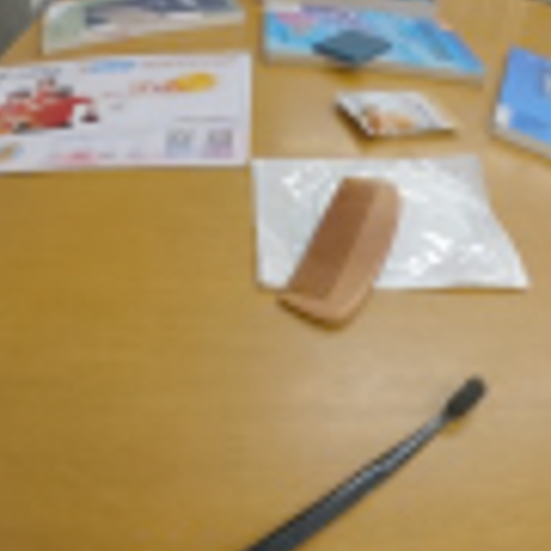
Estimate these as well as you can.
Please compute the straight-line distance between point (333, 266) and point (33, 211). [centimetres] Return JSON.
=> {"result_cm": 22.2}
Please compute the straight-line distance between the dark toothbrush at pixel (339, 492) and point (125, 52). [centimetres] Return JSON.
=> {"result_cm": 53.2}
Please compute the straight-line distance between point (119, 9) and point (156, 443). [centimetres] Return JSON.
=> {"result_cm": 61.2}
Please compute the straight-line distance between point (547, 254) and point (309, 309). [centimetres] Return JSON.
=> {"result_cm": 19.8}
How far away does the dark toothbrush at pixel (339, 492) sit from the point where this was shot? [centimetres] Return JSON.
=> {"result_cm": 23.0}
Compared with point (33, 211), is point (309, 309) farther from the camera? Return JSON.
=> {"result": false}
